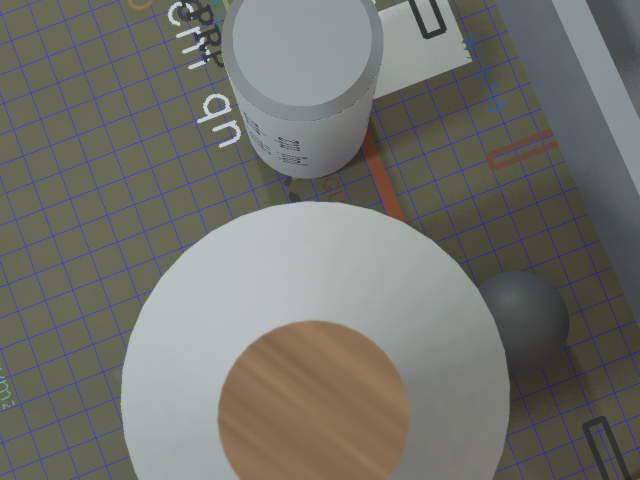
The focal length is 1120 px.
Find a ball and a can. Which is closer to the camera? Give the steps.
Ball: pixel (527, 319), depth ~ 44.4 cm
Can: pixel (304, 78), depth ~ 36.1 cm
Comparison: 36.1 < 44.4
Closer to the camera: can
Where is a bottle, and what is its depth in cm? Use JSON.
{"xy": [315, 369], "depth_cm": 17.6}
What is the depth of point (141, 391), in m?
0.242
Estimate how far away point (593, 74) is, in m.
0.421
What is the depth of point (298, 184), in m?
0.493
